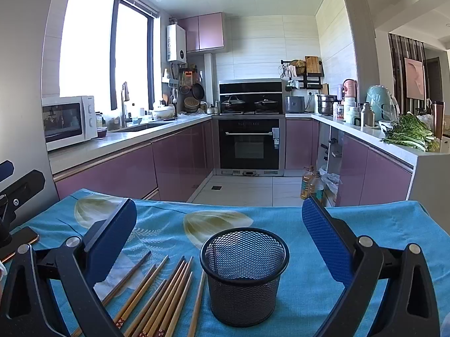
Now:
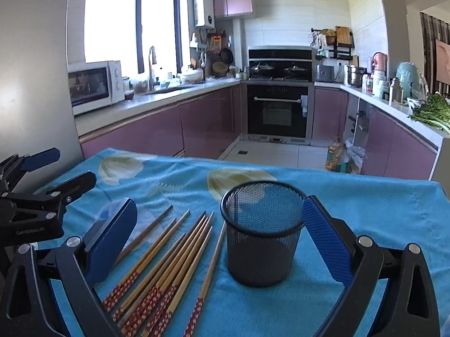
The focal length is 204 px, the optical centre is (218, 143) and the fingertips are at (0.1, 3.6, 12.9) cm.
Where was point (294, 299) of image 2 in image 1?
[282, 334]
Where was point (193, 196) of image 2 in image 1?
[171, 241]
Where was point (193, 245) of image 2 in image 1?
[175, 291]
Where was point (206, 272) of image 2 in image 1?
[191, 317]
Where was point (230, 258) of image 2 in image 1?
[214, 303]
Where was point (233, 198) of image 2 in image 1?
[212, 248]
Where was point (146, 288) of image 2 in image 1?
[134, 334]
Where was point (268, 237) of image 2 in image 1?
[250, 284]
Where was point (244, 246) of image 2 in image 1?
[227, 293]
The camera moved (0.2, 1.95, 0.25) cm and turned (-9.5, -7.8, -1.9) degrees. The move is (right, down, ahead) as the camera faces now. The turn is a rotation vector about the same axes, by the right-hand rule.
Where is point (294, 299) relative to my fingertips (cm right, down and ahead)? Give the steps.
Same point in image 1: (282, 334)
Lens distortion: too large to triangulate
Depth ≈ 15.9 cm
Right of the camera ≈ 8.1 cm
Down from the camera ≈ 16.7 cm
Offset = (right, down, depth) - fingertips = (8.1, 16.7, 15.9) - (0.1, 3.6, 12.9) = (8.0, 13.1, 3.0) cm
Would the fingertips close on that exact spot? no
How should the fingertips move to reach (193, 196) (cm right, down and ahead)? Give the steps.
Same point in image 1: (171, 241)
Lens distortion: too large to triangulate
Depth ≈ 35.9 cm
Right of the camera ≈ -4.4 cm
Down from the camera ≈ 9.8 cm
Offset = (right, down, depth) - fingertips = (-4.4, 9.8, 35.9) - (0.1, 3.6, 12.9) = (-4.5, 6.2, 23.0) cm
Would the fingertips close on that exact spot? no
